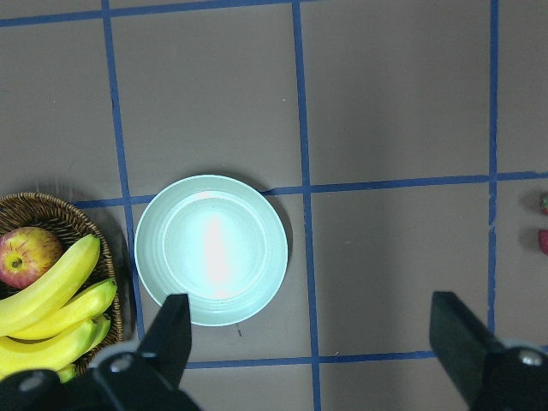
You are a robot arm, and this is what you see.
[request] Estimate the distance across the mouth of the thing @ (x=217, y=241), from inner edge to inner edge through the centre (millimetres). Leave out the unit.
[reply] 185
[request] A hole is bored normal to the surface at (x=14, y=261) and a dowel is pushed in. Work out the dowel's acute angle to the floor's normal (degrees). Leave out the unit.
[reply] 6
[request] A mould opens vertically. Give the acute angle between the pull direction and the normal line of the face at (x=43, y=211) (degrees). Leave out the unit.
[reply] 34
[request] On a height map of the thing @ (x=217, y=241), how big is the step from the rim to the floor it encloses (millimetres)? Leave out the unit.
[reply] 16
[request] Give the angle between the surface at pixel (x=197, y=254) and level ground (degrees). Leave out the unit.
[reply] 2
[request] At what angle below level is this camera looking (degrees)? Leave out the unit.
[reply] 82
